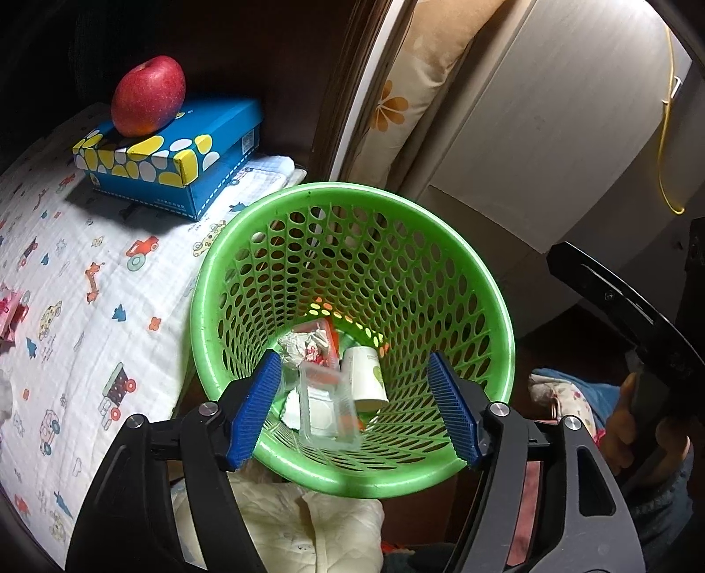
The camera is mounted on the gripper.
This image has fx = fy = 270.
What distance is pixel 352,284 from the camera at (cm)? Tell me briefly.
Looking through the camera, pixel 352,284 is about 36.5 centimetres away.
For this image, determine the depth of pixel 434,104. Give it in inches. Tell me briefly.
Pixel 434,104 is at a depth of 22.4 inches.
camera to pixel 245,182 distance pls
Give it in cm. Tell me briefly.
The z-distance from the camera to pixel 245,182 is 29.2 centimetres.
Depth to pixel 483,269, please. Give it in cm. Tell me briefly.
The z-distance from the camera to pixel 483,269 is 25.3 centimetres.
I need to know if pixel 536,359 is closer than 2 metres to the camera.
yep
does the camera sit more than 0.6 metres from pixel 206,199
nope
